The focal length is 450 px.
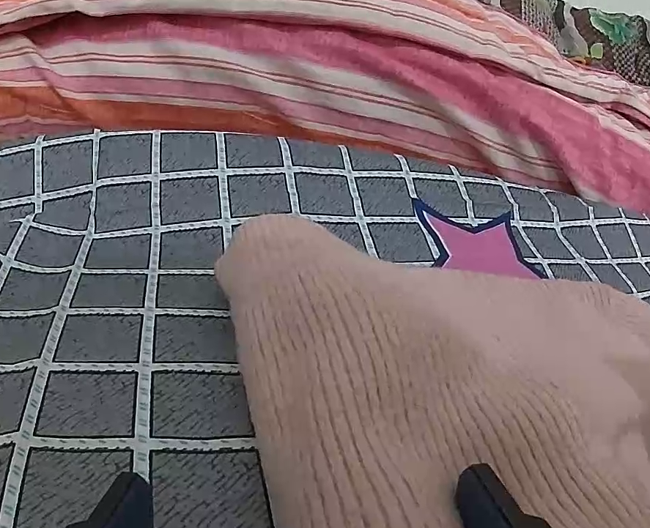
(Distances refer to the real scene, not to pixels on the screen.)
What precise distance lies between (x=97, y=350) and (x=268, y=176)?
162 mm

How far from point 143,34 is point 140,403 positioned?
296 mm

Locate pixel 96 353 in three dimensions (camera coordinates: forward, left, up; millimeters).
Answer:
(165, 94, -33)

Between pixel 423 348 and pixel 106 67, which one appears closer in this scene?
pixel 423 348

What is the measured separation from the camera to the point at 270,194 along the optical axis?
0.924ft

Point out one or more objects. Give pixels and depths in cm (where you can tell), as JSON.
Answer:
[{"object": "pale pink ribbed knit garment", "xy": [440, 405], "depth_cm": 12.6}, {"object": "patterned blanket", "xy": [602, 17]}, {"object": "grey checked bed cover", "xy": [15, 361], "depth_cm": 15.0}]

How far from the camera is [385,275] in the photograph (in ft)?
0.587

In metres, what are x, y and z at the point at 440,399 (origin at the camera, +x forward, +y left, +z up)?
(0.128, -0.035, -0.040)

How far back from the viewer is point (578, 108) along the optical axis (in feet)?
1.176

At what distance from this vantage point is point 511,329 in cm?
16.7

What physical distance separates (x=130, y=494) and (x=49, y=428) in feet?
0.206

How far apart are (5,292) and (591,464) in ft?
0.848

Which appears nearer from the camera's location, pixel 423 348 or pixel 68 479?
pixel 68 479

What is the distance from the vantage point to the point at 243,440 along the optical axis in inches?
5.49

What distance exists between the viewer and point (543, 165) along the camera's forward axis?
14.39 inches

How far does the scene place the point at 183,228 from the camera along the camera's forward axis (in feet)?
0.854

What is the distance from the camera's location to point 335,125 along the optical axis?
1.138ft

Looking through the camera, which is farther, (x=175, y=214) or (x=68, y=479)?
(x=175, y=214)
